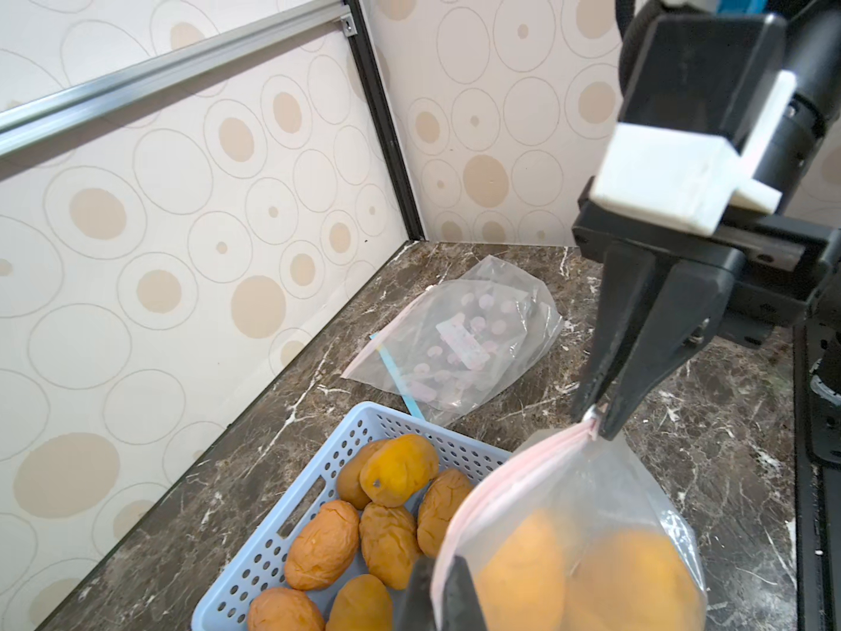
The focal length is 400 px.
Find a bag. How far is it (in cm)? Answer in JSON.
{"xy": [476, 329], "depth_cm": 64.5}
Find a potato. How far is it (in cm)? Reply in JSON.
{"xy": [323, 549], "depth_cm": 39.2}
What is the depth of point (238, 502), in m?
0.531
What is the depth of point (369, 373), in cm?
61.6
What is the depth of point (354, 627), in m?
0.327
